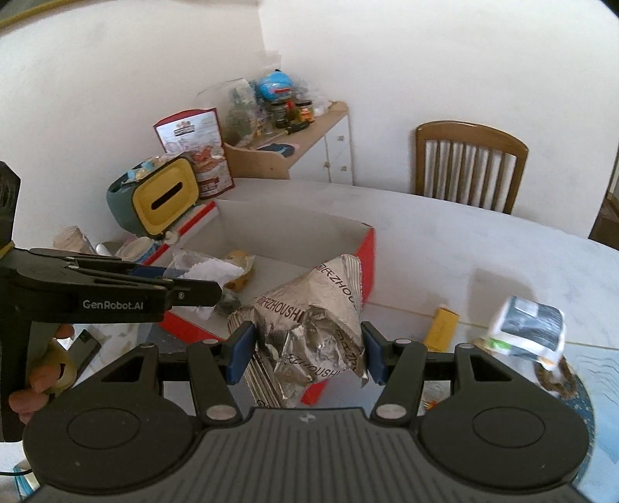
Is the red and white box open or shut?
open
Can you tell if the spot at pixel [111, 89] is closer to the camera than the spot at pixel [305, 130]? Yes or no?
Yes
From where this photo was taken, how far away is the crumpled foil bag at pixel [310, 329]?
12.3 centimeters
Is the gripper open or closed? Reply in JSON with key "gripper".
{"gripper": "closed"}
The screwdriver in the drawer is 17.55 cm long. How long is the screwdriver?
17.55 cm
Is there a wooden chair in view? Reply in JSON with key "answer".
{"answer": "yes"}
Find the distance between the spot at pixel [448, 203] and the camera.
53.6 centimeters
